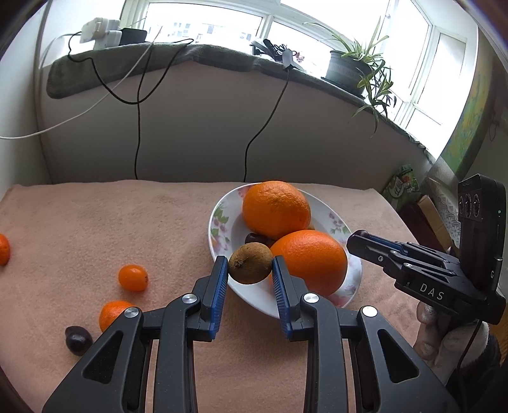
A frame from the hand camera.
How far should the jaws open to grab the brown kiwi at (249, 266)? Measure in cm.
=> 2.6 cm
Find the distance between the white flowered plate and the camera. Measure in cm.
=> 19.8 cm
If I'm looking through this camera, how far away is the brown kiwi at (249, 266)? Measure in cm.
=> 11.2 cm
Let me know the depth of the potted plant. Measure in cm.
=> 30.4 cm
